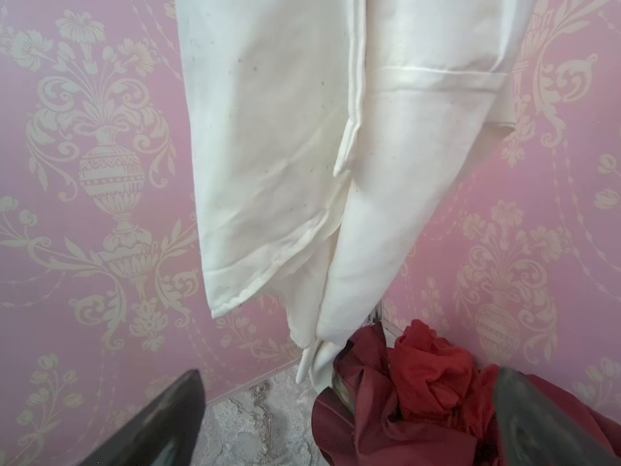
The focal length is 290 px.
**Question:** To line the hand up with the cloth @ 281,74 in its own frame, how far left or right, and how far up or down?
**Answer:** 1in to the left, then 3in up

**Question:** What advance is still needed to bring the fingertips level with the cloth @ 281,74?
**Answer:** 3in

